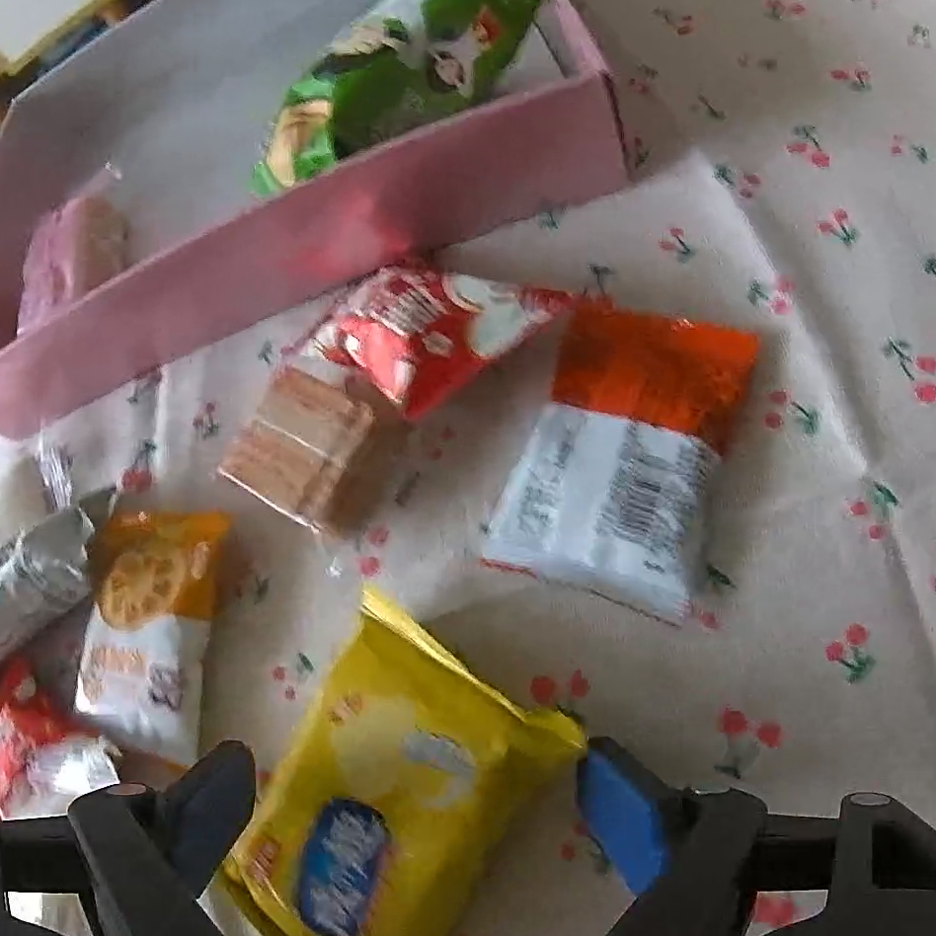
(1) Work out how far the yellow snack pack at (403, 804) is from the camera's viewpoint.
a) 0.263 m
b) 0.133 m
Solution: b
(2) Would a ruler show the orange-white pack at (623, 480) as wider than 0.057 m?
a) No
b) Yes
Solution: a
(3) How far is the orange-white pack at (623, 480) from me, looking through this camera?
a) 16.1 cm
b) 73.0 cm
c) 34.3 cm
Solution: a
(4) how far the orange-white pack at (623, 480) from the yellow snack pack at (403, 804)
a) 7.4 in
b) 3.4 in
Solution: b
